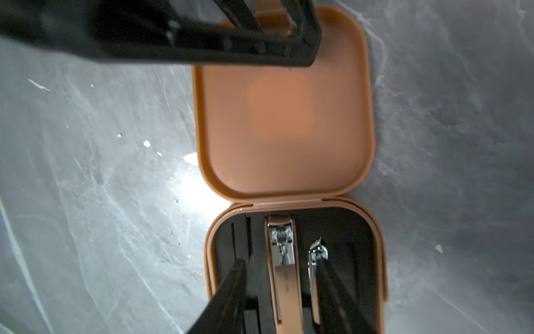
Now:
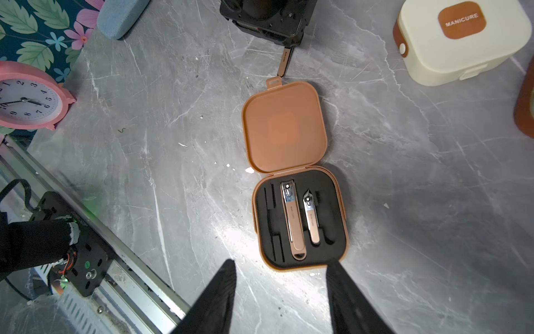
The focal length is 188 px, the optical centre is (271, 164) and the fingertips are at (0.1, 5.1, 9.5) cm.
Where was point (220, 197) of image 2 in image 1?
[134, 205]
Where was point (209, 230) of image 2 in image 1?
[116, 263]
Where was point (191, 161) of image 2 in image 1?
[64, 125]
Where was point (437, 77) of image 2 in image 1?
out of view
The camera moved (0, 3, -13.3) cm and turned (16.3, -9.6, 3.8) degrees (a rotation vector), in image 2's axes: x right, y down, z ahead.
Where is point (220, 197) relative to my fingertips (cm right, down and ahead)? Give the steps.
Same point in image 1: (134, 205)
Lens distortion: small
Without the rotation = (134, 205) rotated by (-16.3, 9.6, -3.8) degrees = (170, 267)
Disparity in y = 267 - 197 = 70 px
Pixels from centre = 267 - 164 = 103 px
Depth = (focal length × move down - pixels from centre × move ahead) / disparity = (188 × 3 - 103 × (-13.3)) / 70 = (564 - (-1369.9)) / 70 = 1933.9 / 70 = 27.6 cm
Right of the camera ≈ -7.6 cm
Down from the camera ≈ 4.5 cm
From the fingertips = (right, down, depth) - fingertips = (-7.6, 4.5, 27.6) - (0.1, 5.1, 9.5) = (-7.7, -0.6, 18.1) cm
Would the fingertips close on that exact spot? no
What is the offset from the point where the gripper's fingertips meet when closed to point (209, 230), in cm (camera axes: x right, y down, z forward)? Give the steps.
Same point in image 1: (116, 263)
Lens distortion: small
Without the rotation = (116, 263) rotated by (-16.3, 9.6, -3.8) degrees = (146, 337)
Disparity in y = 337 - 230 = 107 px
Pixels from centre = 337 - 164 = 173 px
Depth = (focal length × move down - pixels from centre × move ahead) / disparity = (188 × 3 - 173 × (-13.3)) / 107 = (564 - (-2300.9)) / 107 = 2864.9 / 107 = 26.8 cm
Right of the camera ≈ -8.9 cm
Down from the camera ≈ 8.9 cm
From the fingertips = (right, down, depth) - fingertips = (-8.9, 8.9, 26.8) - (0.1, 5.1, 9.5) = (-9.0, 3.8, 17.3) cm
Would the fingertips close on that exact spot? no
